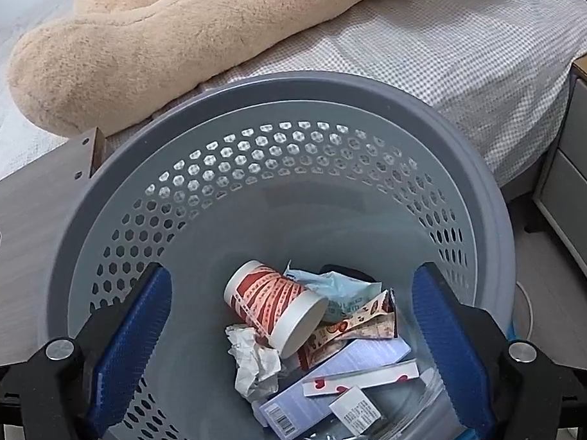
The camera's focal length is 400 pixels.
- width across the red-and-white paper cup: 2.2 in
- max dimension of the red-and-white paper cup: 3.5 in
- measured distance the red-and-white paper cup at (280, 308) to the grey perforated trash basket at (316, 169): 4.9 in
